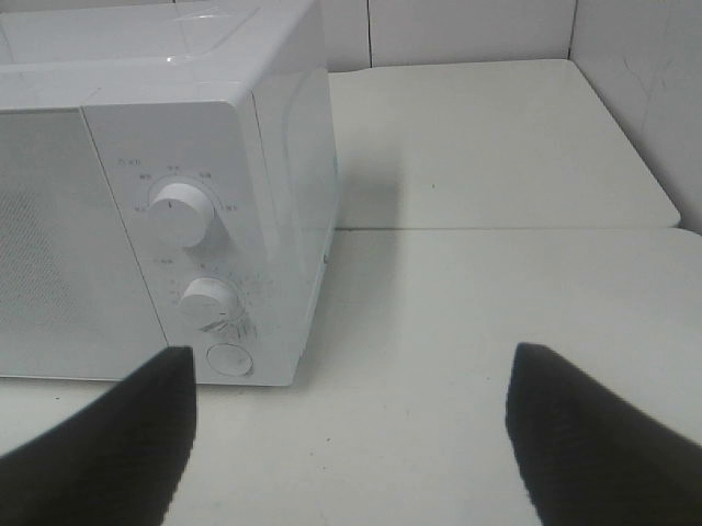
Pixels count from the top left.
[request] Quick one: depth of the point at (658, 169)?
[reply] It's roughly 69.8 cm from the lens.
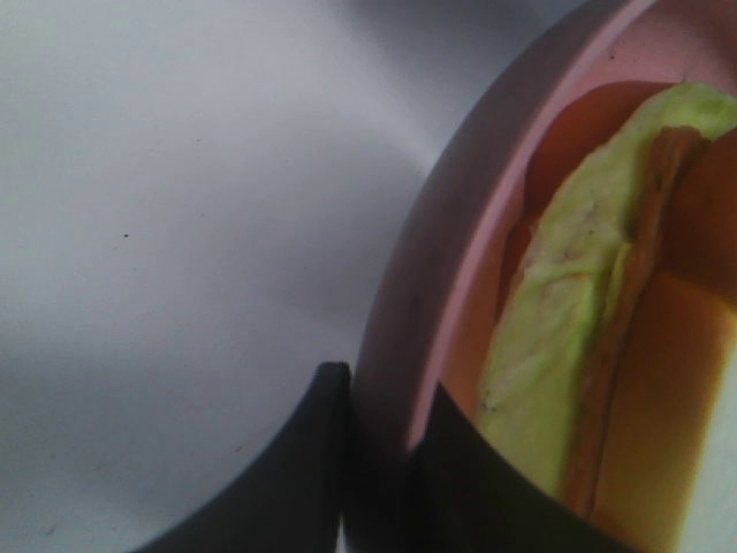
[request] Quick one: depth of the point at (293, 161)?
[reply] It's roughly 26.4 cm from the lens.
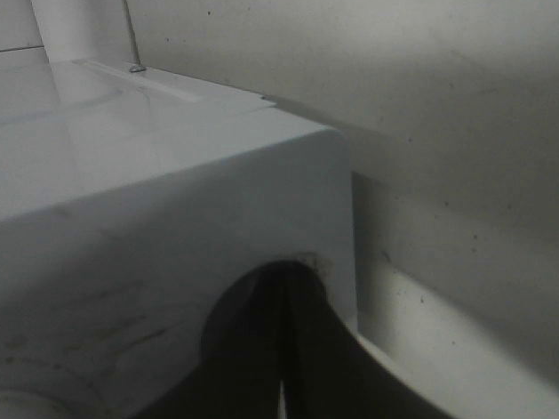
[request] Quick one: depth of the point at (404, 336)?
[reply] It's roughly 14.1 cm from the lens.
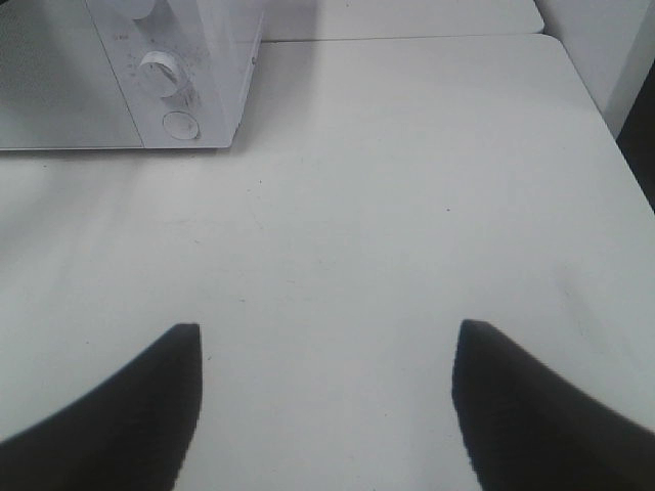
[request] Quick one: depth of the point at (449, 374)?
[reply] It's roughly 37.5 cm from the lens.
